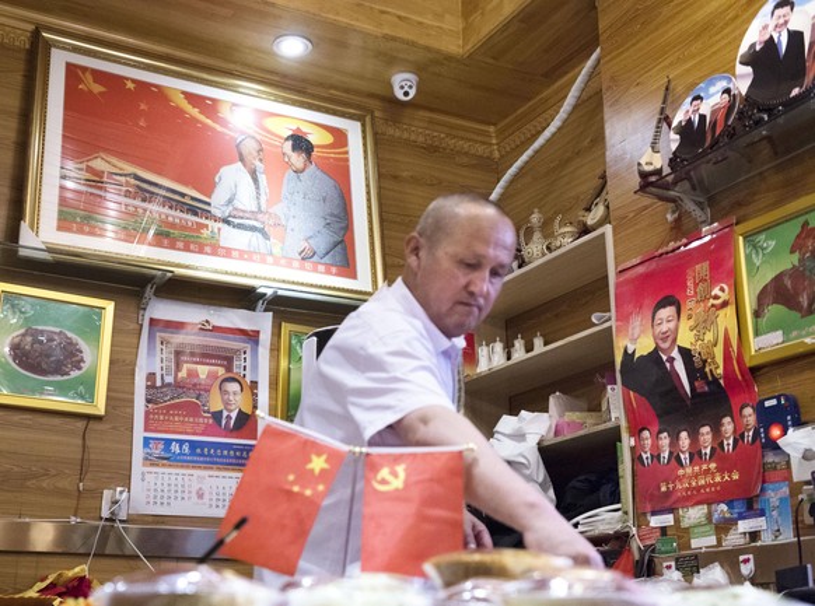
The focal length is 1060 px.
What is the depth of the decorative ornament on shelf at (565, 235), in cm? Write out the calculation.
Edges: (558, 214), (558, 249)
Actual span ≈ 14.1 cm
Span in pixels = 249 - 214 = 35 px
Depth = focal length × actual span / span in pixels = 1060 × 14.1 / 35 = 427.0 cm
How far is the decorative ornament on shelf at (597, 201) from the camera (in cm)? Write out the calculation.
Edges: (607, 181), (580, 235)
Actual span ≈ 23.2 cm
Span in pixels = √((607 - 580)² + (235 - 181)²) = 60 px
Depth = focal length × actual span / span in pixels = 1060 × 23.2 / 60 = 409.9 cm
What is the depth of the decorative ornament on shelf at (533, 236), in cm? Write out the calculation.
Edges: (534, 209), (542, 257)
Actual span ≈ 20.3 cm
Span in pixels = √((542 - 534)² + (257 - 209)²) = 49 px
Depth = focal length × actual span / span in pixels = 1060 × 20.3 / 49 = 439.1 cm
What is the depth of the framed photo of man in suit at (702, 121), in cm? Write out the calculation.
Edges: (736, 82), (671, 147)
Actual span ≈ 28.6 cm
Span in pixels = √((736 - 671)² + (147 - 82)²) = 92 px
Depth = focal length × actual span / span in pixels = 1060 × 28.6 / 92 = 329.5 cm
